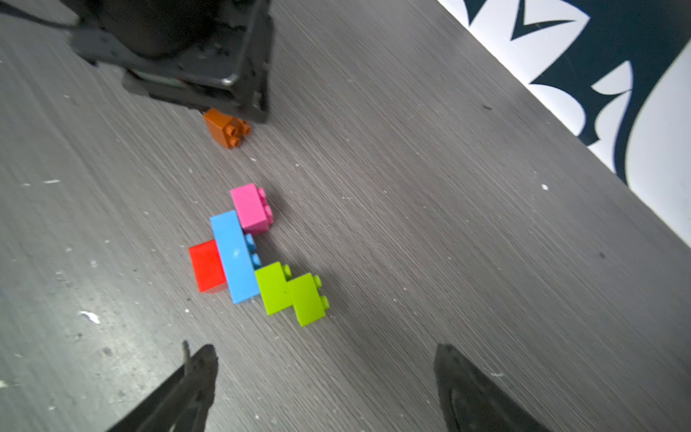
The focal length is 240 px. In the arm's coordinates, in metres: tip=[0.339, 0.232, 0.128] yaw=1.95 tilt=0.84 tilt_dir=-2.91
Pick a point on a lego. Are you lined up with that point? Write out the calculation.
Lego: pixel (236, 246)
Going straight down, the gripper lands at: (316, 335)
Offset right in the image: about -0.064 m
Offset up in the image: about 0.059 m
Image right, in the arm's axes = (cos(yaw), sin(yaw)) = (cos(1.95), sin(1.95)) = (-0.370, 0.929)
Image up, in the arm's axes = (-sin(yaw), cos(yaw)) = (-0.929, -0.370)
Move = offset right * image right + offset up * image up = -0.064 * (-0.370, 0.929) + 0.059 * (-0.929, -0.370) = (-0.031, -0.081) m
Target = tip + move = (0.339, 0.232) + (-0.031, -0.081) = (0.308, 0.151) m
Length of the move = sqrt((-0.031)^2 + (-0.081)^2) = 0.087 m
Lined up (within 0.02 m)? 0.087 >= 0.02, so no
